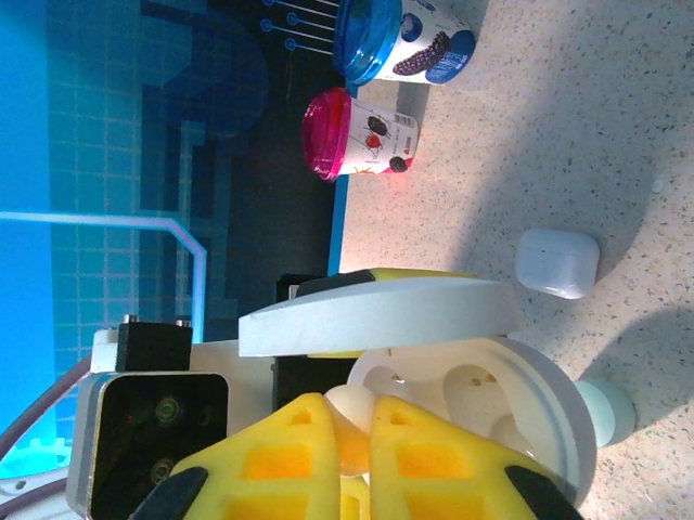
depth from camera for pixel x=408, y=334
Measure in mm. 60 millimetres
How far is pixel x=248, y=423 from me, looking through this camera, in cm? 16.4 centimetres
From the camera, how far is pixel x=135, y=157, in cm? 60.4 centimetres
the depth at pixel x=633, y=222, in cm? 25.5 centimetres
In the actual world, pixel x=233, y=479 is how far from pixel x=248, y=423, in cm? 11.0 centimetres
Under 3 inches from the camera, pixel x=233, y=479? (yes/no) yes
